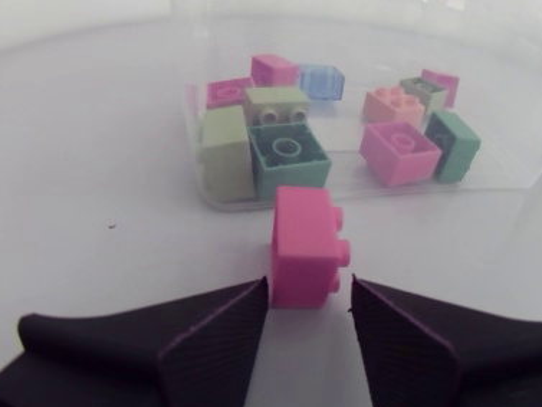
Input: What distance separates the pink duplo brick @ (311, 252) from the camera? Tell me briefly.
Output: From the viewpoint of this photo, the pink duplo brick @ (311, 252) is 9.2 cm away.
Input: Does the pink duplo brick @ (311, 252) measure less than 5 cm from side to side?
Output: Yes
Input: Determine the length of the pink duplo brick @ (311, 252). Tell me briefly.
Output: The longest measurement of the pink duplo brick @ (311, 252) is around 4.3 cm.
